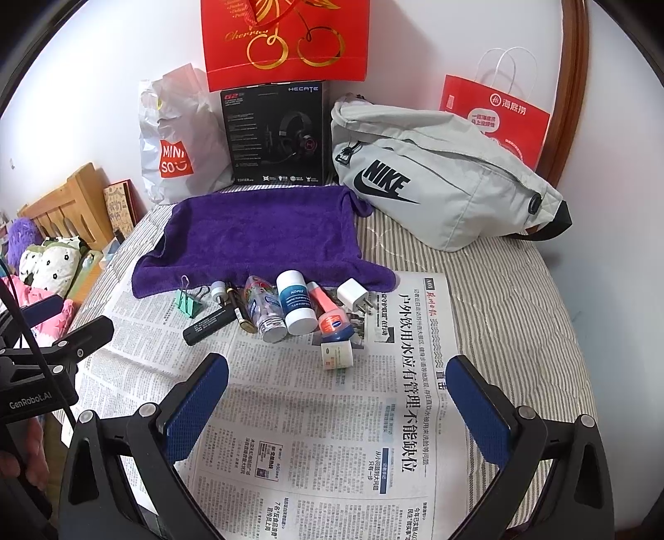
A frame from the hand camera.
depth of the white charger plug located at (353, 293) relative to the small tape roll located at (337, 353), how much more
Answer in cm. 5.4 centimeters
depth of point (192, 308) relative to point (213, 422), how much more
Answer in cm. 9.0 centimeters
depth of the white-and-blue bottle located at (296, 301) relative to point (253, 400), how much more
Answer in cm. 5.1 centimeters
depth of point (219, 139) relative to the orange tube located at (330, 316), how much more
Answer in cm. 16.4 centimeters
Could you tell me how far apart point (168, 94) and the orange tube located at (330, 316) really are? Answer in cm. 47.9 centimeters
